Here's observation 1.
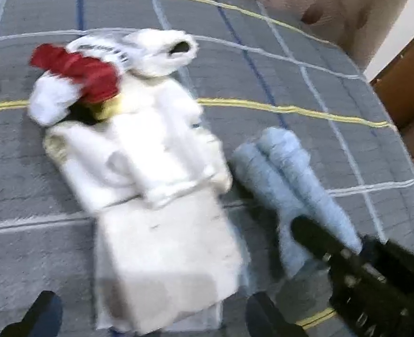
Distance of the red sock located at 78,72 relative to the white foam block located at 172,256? 12.3 cm
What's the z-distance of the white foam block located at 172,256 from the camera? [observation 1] 14.9 cm
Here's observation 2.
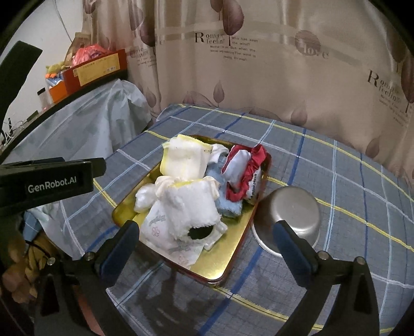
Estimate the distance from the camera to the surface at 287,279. 16.3 cm
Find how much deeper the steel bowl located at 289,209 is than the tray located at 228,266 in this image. 5.5 cm
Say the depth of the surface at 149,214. 22.4 cm
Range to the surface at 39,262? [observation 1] 15.2 cm
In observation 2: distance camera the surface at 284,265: 17.7 cm
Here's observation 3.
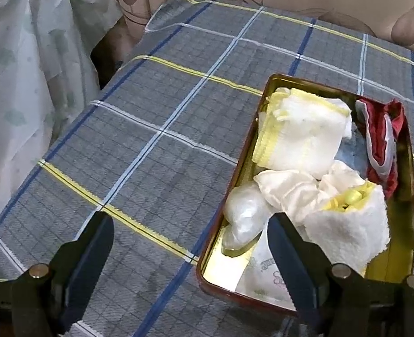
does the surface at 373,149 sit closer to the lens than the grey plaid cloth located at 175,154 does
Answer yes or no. Yes
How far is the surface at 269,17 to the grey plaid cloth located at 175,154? 34.0 cm
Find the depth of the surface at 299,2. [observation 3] 43.4 cm
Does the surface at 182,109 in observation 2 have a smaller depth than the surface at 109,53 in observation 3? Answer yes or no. Yes
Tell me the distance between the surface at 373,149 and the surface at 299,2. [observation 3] 37.2 cm
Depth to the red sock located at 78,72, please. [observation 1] 15.7 cm
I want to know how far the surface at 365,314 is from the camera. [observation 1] 11.4 cm
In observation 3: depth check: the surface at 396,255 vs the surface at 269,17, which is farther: The surface at 269,17
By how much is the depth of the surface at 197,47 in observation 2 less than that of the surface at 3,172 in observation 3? 17.2 cm
